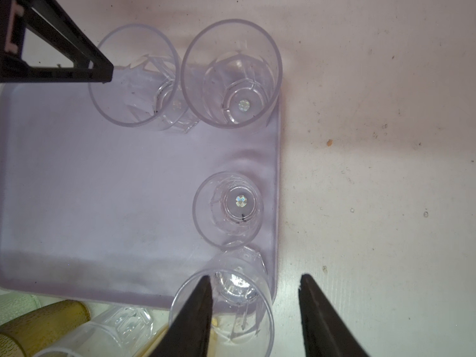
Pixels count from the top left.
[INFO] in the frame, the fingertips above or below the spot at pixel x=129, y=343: above
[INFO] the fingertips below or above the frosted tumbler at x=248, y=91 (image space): below
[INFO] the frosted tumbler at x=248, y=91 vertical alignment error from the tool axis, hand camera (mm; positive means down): -45
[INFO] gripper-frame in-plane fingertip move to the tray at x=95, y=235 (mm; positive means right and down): [-199, 113]
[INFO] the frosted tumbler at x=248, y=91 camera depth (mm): 258
